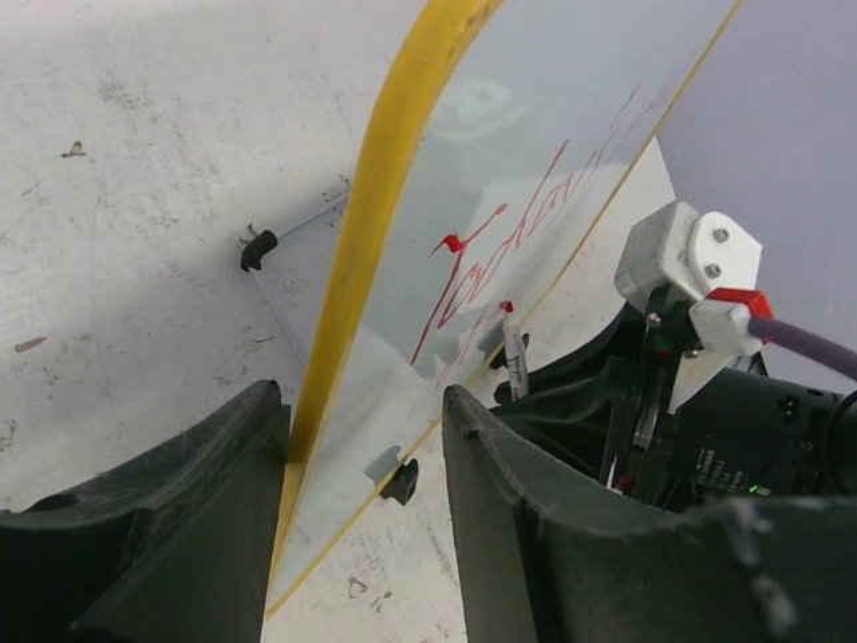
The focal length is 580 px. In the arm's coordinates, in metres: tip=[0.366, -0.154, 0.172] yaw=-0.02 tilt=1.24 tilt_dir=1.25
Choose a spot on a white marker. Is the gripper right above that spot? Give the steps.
White marker: pixel (512, 358)
Spot straight below the gripper: (144, 424)
Error right in the image: about 0.166 m
Error up in the image: about 0.041 m
Image right, in the arm's axes = (cos(yaw), sin(yaw)) = (cos(-0.02), sin(-0.02)) = (1.000, -0.020)
Image up, in the arm's axes = (-sin(yaw), cos(yaw)) = (0.020, 1.000)
Move = error right * image right + error up * image up = 0.166 * (1.000, -0.020) + 0.041 * (0.020, 1.000) = (0.167, 0.038) m
Target = tip + move = (0.366, -0.154) + (0.167, 0.038) = (0.533, -0.116) m
Length of the move = sqrt(0.167^2 + 0.038^2) = 0.171 m
Lined up (within 0.02 m)? 0.171 >= 0.02, so no
